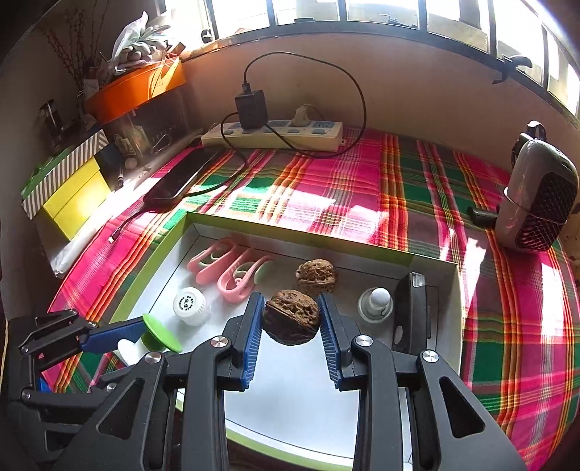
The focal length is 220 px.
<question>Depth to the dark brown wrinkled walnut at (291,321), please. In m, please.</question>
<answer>0.104 meters</answer>
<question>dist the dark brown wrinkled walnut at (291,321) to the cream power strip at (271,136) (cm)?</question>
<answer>30.6 centimeters</answer>
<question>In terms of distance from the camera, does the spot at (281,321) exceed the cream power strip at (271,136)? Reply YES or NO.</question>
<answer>NO</answer>
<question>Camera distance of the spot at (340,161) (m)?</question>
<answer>0.294 meters</answer>
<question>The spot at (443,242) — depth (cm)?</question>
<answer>18.5 centimeters</answer>
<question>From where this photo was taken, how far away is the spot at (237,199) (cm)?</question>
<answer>25.6 centimeters</answer>
